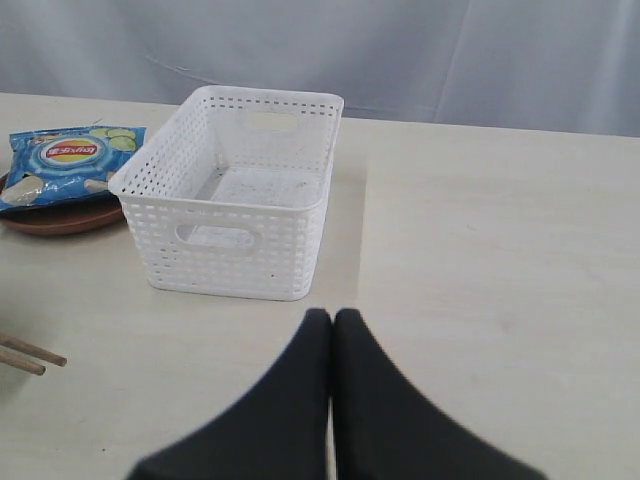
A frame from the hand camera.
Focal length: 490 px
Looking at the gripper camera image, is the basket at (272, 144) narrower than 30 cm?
Yes.

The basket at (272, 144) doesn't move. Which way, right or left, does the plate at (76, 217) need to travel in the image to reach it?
Right.

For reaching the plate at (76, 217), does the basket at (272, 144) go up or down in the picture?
Down.

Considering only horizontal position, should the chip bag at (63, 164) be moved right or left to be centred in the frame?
Right.

